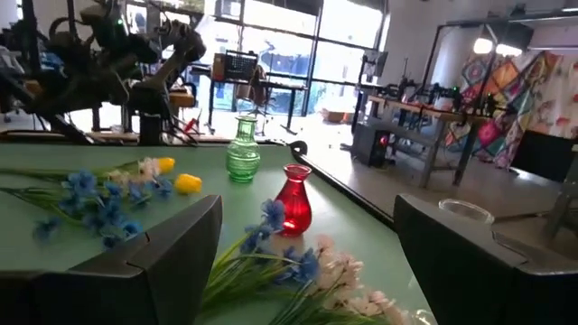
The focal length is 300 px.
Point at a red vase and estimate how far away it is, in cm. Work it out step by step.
Location: (292, 195)
Endpoints: (293, 164), (293, 236)
Span in pixels = 236 - 164 = 72 px
True span ~ 10.9 cm
Depth = focal length * true span / span in pixels = 300 * 10.9 / 72 = 45.4 cm
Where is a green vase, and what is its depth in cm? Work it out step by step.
Location: (244, 157)
Endpoints: (243, 116), (243, 181)
Span in pixels = 181 - 116 = 65 px
True span ~ 13.6 cm
Depth = focal length * true span / span in pixels = 300 * 13.6 / 65 = 62.8 cm
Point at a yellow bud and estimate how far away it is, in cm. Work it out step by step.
Location: (187, 184)
Endpoints: (173, 184), (201, 184)
Span in pixels = 201 - 173 = 28 px
True span ~ 4.9 cm
Depth = focal length * true span / span in pixels = 300 * 4.9 / 28 = 52.5 cm
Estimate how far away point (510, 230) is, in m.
2.51
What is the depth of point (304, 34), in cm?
438.8
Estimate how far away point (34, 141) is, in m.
0.64
